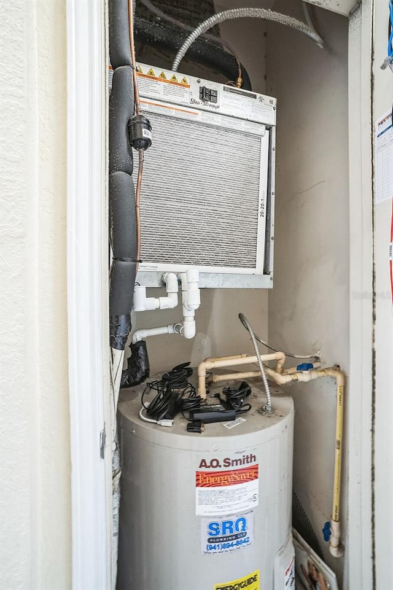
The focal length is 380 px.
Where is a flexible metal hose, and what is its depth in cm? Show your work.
Location: (241, 15)
Opposite edges: (184, 41), (304, 23)
Size in the image = √((304 − 184)² + (41 − 23)²) = 121 px
Actual size ≈ 35.8 cm
Distance = focal length × actual size ÷ size in the image = 380 × 35.8 ÷ 121 = 112.4 cm
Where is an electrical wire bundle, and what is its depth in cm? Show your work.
Location: (170, 396)
Opposite edges: (146, 421), (192, 369)
Size in the image = √((192 − 146)² + (421 − 369)²) = 69 px
Actual size ≈ 18.6 cm
Distance = focal length × actual size ÷ size in the image = 380 × 18.6 ÷ 69 = 102.4 cm
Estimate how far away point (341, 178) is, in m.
1.091
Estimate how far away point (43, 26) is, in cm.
61.1
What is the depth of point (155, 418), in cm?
94.4
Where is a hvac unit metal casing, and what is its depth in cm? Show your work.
Location: (207, 181)
Opposite edges: (196, 78), (217, 286)
Size in the image = √((217 − 196)² + (286 − 78)²) = 209 px
Actual size ≈ 57.6 cm
Distance = focal length × actual size ÷ size in the image = 380 × 57.6 ÷ 209 = 104.7 cm
